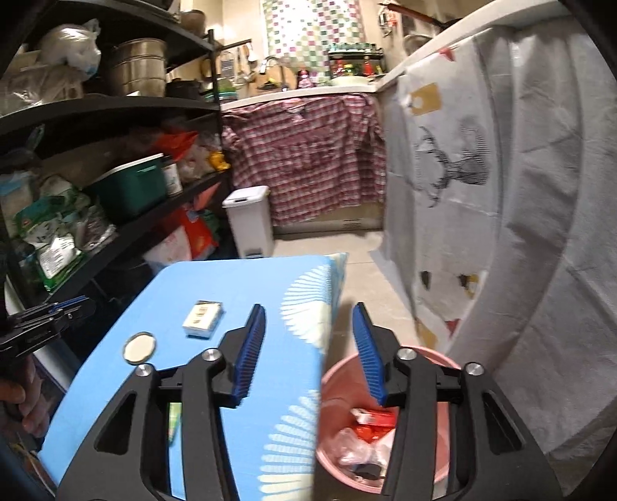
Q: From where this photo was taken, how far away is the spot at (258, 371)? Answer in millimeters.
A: 307 mm.
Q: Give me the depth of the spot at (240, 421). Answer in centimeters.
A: 23.6 cm.
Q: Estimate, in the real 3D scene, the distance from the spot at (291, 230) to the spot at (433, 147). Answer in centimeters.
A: 108.4 cm.
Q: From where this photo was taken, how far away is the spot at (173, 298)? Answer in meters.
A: 0.475 m.
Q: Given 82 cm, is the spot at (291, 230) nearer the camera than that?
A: No.
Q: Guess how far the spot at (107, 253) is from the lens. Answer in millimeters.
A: 414 mm.
